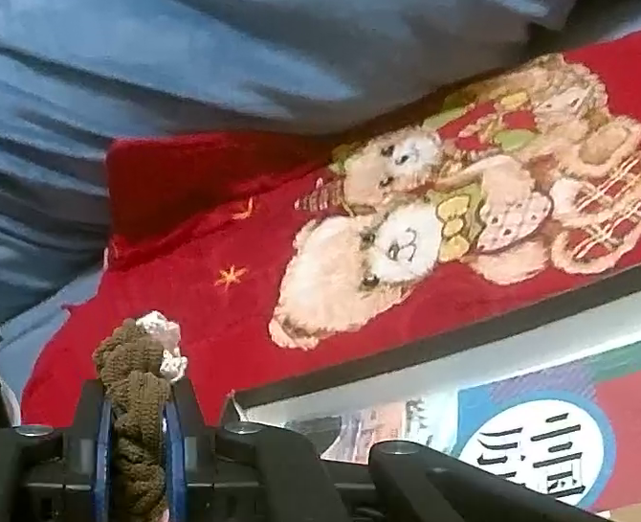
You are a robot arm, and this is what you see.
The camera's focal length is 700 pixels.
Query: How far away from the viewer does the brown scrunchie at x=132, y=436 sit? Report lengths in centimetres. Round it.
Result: 12
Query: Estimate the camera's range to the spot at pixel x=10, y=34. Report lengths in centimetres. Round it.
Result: 62
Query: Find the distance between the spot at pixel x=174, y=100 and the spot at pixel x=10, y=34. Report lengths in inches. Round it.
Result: 7
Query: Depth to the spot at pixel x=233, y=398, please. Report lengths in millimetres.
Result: 405
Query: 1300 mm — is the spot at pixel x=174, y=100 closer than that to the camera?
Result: Yes.
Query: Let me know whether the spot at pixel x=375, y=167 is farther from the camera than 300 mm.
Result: Yes.
